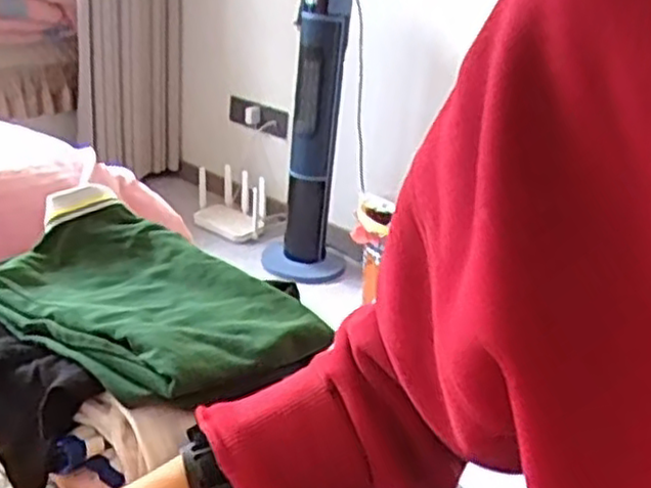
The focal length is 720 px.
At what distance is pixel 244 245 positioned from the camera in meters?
2.11

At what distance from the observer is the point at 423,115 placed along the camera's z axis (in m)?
2.20

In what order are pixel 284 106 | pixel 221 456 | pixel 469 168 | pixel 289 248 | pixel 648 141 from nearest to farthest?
pixel 648 141
pixel 469 168
pixel 221 456
pixel 289 248
pixel 284 106

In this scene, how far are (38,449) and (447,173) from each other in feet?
1.04

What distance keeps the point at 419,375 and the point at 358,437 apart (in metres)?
0.09

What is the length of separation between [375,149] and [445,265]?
6.021 ft

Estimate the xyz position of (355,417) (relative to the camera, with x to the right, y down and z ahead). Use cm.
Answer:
(1.6, 9.4, 39.1)

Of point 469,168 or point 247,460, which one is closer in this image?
point 469,168

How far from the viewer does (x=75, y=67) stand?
2304 mm

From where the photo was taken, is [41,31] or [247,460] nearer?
[247,460]

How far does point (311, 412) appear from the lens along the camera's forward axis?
392 mm

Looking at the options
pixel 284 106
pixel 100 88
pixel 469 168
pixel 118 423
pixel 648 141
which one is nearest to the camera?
pixel 648 141

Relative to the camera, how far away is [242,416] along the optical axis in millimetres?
396

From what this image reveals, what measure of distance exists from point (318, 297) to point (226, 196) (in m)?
0.58

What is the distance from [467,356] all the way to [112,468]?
10.43 inches

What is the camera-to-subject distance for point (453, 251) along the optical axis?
0.890 feet

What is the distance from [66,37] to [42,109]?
0.24 m

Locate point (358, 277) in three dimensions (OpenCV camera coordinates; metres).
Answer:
(0.092, 0.093, 2.001)

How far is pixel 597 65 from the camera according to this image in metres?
0.21

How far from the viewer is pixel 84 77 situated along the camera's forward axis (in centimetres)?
236.1

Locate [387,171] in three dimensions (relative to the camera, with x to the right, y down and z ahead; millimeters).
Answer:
(182, -214, 2131)

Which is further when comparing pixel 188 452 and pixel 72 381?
pixel 72 381

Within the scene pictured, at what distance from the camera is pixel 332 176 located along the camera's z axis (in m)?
1.98
